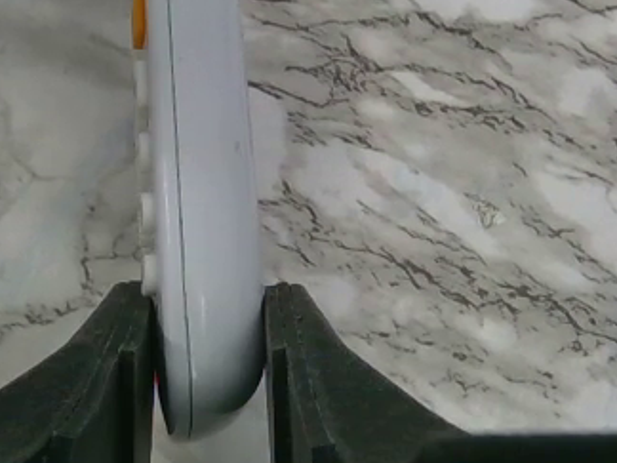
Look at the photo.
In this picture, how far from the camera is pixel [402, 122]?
8.1 inches
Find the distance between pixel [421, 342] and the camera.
7.5 inches
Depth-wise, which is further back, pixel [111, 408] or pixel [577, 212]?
pixel [577, 212]
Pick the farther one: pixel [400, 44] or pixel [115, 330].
pixel [400, 44]
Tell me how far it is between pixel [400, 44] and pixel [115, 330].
5.2 inches
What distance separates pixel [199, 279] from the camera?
4.8 inches
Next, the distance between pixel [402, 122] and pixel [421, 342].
2.3 inches
